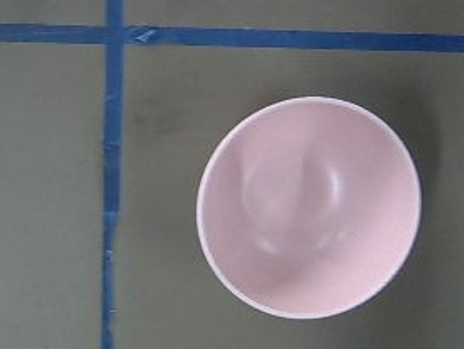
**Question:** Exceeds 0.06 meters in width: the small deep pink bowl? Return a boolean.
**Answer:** True

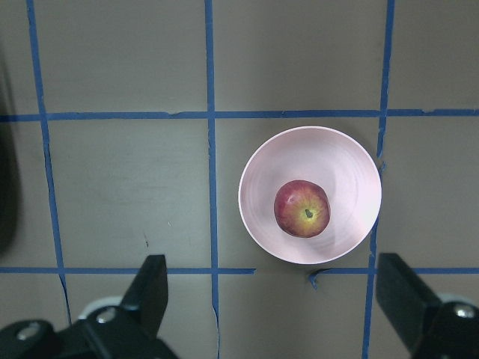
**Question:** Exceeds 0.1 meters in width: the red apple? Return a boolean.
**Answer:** False

